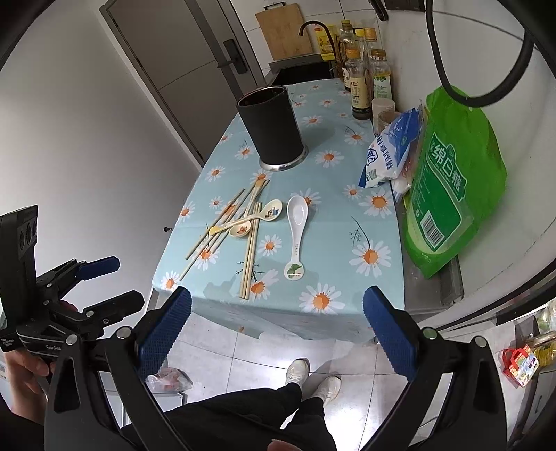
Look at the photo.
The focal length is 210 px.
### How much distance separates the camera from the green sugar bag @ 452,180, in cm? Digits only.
16.0

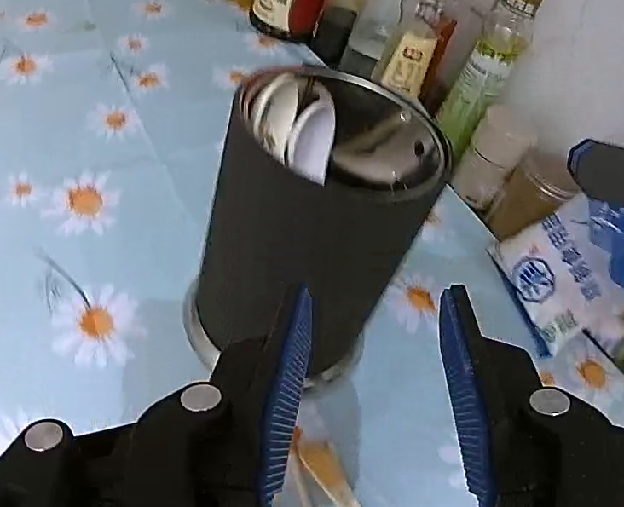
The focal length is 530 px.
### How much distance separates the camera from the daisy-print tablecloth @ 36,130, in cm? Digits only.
40.3

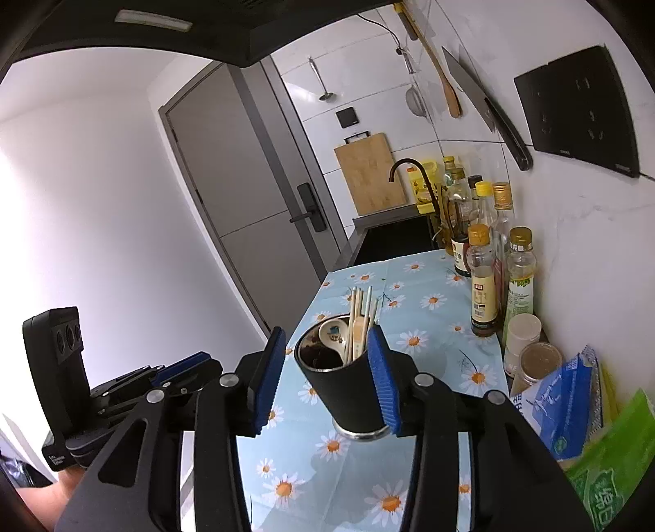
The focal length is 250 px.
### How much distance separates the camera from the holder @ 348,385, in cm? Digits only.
25.9

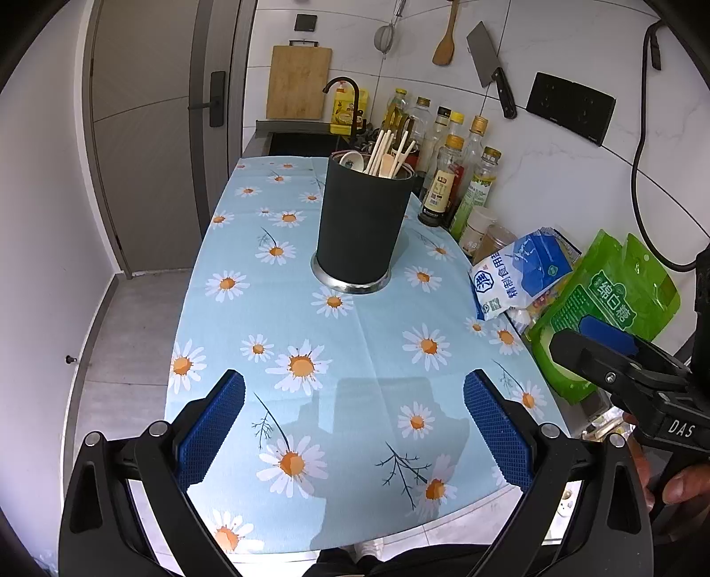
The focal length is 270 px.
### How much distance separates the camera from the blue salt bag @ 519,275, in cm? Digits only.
37.1

